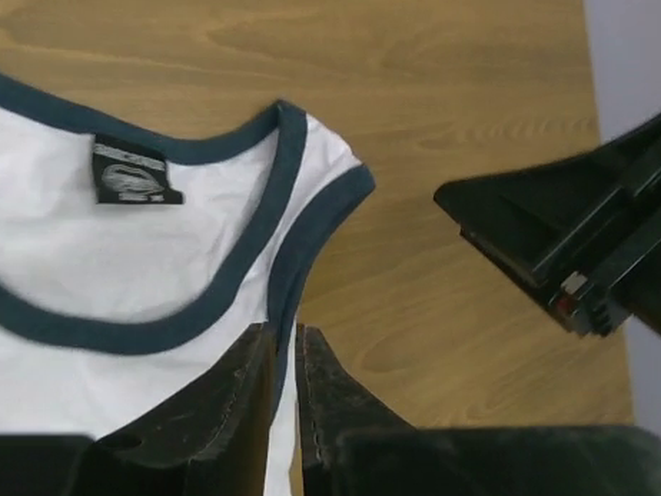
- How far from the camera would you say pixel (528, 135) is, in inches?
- The distance between the lens and pixel (528, 135) is 20.0 inches.
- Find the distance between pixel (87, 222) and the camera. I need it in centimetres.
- From where the picture was taken, pixel (87, 222) is about 25.8 centimetres away.
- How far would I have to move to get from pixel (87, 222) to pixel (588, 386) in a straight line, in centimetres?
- The real-world distance between pixel (87, 222) and pixel (588, 386) is approximately 48.6 centimetres.
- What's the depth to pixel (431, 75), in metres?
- Along the camera's viewing axis, pixel (431, 75) is 0.429 metres out.
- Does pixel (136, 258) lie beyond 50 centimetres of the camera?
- no
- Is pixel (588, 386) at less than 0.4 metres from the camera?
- no
